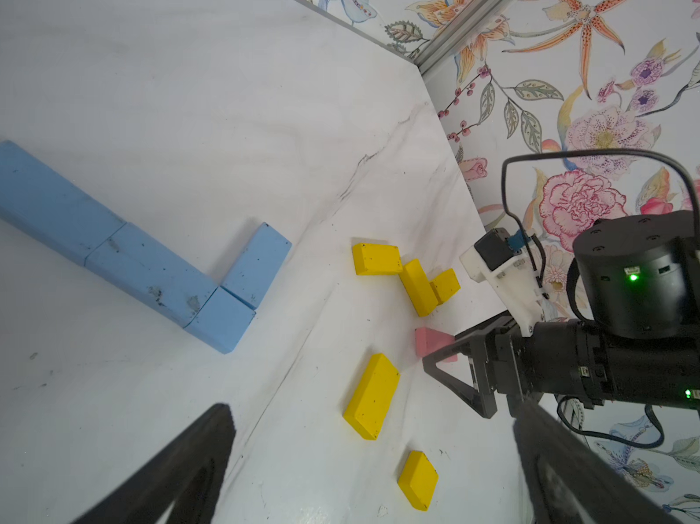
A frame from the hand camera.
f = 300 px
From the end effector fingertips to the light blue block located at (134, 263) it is 16.2 cm.
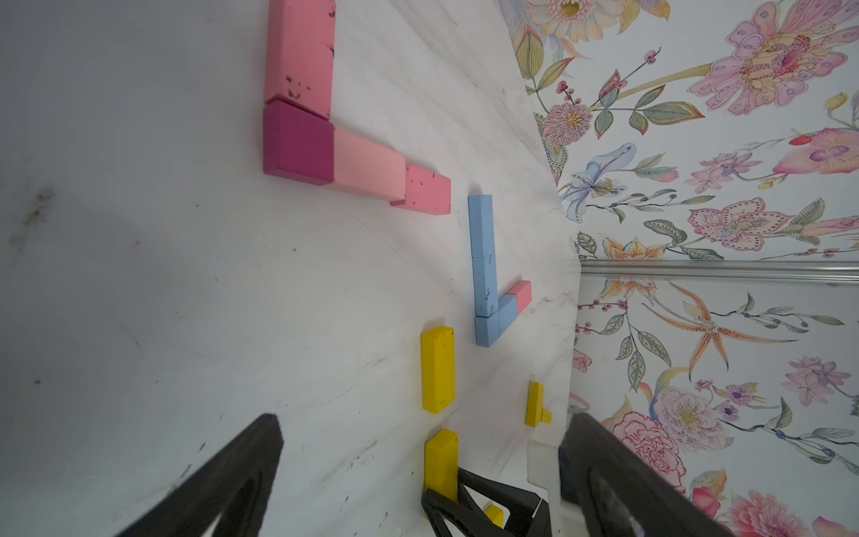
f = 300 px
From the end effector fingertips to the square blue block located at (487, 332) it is 23.4 cm.
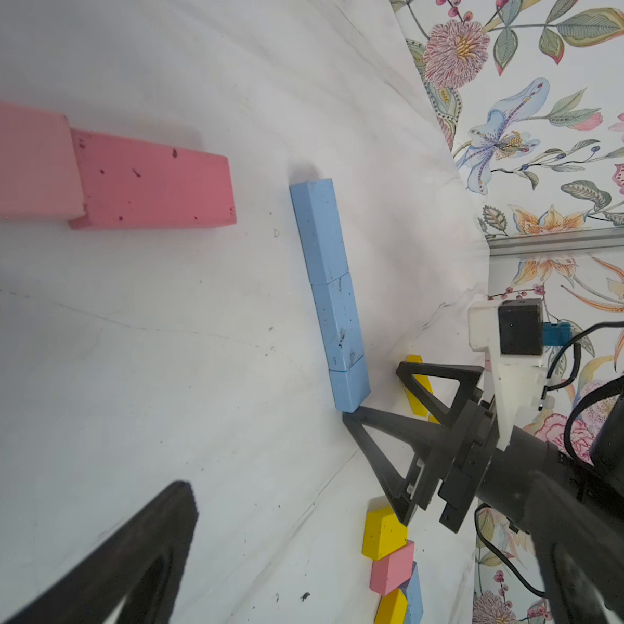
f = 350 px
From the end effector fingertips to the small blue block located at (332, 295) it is 14.7 cm.
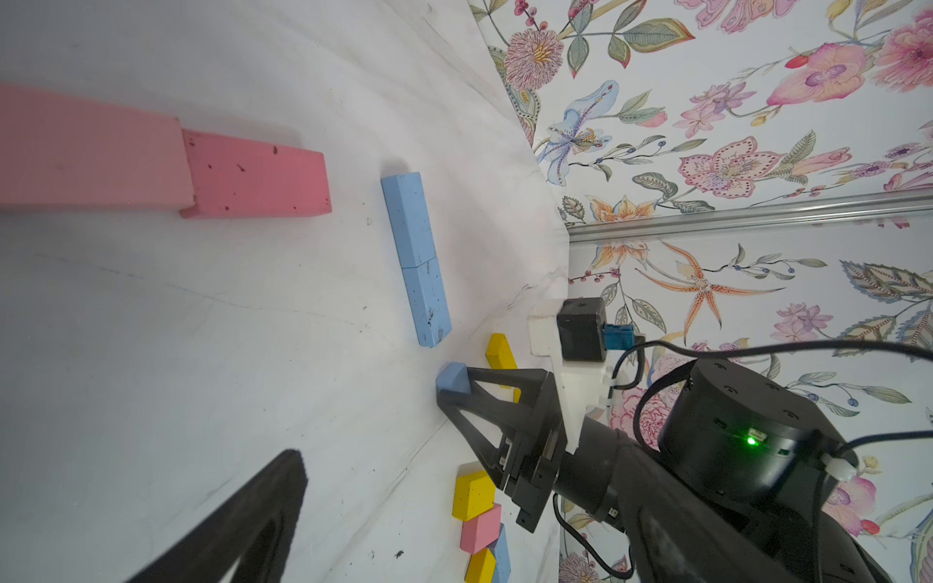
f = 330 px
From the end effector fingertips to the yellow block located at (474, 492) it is 23.8 cm.
